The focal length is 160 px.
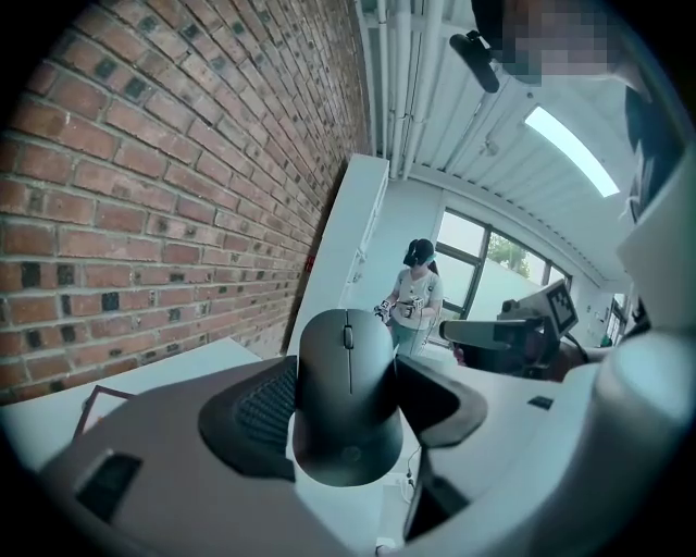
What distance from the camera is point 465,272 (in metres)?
2.292

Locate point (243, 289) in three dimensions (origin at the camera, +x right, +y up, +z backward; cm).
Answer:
(-41.3, -5.0, -58.6)

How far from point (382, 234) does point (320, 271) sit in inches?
57.18

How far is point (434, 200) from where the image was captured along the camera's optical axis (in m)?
2.093

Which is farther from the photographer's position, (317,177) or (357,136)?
(357,136)

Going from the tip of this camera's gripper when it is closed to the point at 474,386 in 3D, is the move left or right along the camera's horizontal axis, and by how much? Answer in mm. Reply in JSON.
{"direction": "right", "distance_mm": 50}

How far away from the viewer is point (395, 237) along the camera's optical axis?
85.93 inches

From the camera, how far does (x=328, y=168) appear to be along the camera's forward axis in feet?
2.927

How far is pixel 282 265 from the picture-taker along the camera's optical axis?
0.812 metres

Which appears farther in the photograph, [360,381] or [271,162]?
[271,162]

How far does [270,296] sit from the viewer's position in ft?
2.596

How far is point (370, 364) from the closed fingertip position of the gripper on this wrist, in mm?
13

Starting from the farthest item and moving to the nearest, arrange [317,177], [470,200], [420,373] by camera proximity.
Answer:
[470,200] > [317,177] > [420,373]

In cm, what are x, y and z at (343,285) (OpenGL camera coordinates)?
(-2.6, -5.1, -101.4)

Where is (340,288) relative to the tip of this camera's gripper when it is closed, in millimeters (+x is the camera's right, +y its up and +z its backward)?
(-47, -18, -907)

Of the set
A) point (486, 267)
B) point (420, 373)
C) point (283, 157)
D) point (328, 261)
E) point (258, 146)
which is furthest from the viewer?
point (486, 267)

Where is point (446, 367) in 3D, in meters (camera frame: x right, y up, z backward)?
(0.057, -0.052, -0.079)

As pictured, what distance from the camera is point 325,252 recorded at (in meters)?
1.028

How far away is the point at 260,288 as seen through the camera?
0.696 m

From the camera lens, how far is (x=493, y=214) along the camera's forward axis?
1892 millimetres

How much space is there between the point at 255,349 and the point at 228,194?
0.765 meters

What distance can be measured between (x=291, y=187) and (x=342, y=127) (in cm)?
60.0

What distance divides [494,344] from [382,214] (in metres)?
2.292

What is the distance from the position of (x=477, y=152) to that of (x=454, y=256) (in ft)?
4.901

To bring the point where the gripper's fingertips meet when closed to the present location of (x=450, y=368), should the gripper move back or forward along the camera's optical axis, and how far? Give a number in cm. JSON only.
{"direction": "back", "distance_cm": 3.3}

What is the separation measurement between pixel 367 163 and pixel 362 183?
0.520 ft

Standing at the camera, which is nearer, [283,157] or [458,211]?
[283,157]
